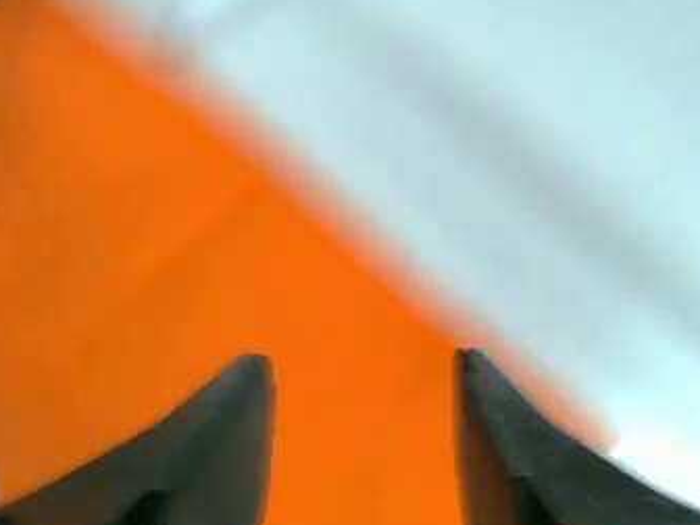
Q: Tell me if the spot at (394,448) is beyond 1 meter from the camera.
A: No.
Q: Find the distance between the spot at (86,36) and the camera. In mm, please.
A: 574 millimeters.
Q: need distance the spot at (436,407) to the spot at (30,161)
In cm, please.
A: 30.7 centimeters.
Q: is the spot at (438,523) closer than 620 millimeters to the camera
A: Yes.
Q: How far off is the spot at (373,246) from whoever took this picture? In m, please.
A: 0.498 meters.
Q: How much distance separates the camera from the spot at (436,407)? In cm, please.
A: 45.4 centimeters.
